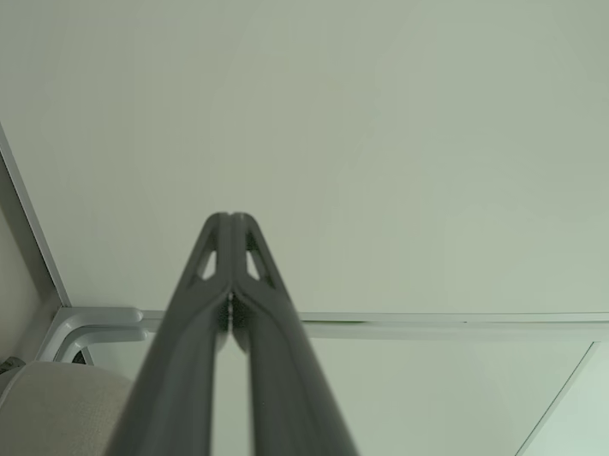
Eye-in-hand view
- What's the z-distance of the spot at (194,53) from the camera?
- ~529 millimeters
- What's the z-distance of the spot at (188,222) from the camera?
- ~706 millimeters
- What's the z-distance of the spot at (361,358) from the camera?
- ~932 millimeters
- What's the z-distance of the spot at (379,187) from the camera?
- ~684 millimeters
